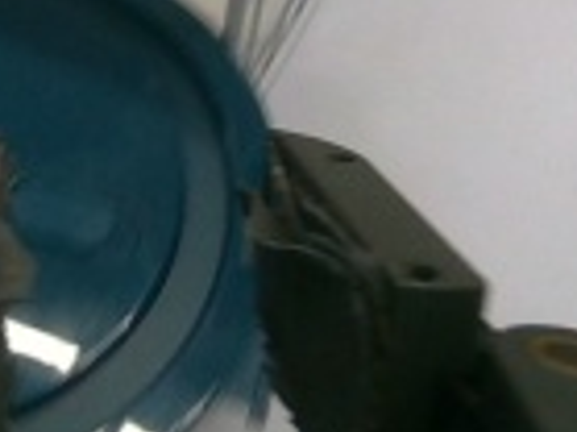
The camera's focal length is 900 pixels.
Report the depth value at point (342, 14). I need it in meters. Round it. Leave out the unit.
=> 0.30
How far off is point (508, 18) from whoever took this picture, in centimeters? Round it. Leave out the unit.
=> 31
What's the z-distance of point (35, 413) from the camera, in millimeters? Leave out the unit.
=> 162
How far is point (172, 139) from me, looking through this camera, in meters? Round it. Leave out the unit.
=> 0.19
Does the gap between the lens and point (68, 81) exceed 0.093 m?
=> yes
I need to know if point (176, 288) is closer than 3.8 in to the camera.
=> no
